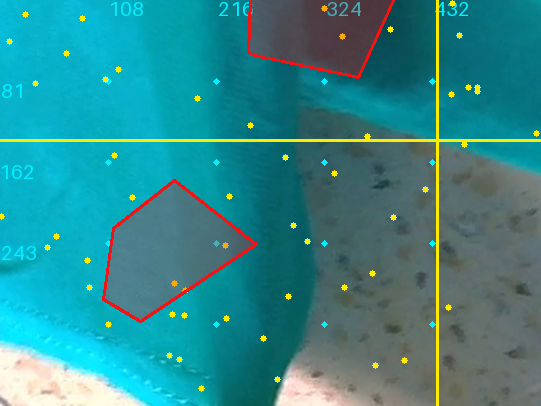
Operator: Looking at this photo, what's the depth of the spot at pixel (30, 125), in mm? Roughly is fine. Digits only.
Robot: 117
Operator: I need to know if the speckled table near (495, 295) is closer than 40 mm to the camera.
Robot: no
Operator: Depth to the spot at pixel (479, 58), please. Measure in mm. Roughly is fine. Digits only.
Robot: 87
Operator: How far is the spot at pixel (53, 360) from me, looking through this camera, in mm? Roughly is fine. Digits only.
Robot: 128
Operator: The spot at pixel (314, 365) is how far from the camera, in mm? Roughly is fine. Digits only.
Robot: 112
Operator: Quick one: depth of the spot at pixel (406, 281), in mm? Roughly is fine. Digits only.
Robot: 102
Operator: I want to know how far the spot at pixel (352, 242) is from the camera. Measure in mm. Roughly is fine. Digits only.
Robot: 104
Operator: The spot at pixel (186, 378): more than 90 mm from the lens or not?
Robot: yes
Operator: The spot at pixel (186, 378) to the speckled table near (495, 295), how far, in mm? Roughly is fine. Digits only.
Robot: 55
